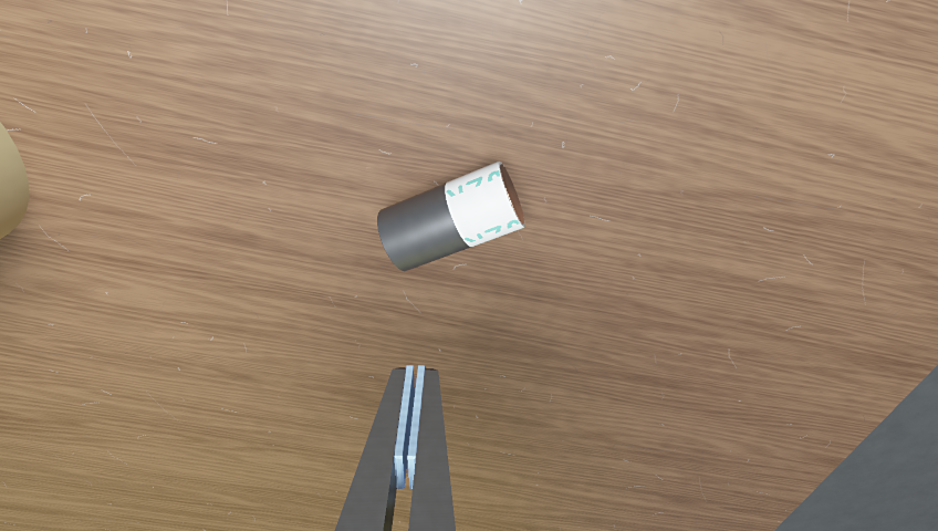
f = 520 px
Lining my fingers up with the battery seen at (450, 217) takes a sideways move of 0.2 in to the right.
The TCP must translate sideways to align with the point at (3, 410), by 9.7 in to the left.
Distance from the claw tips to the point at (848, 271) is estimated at 7.9 in.
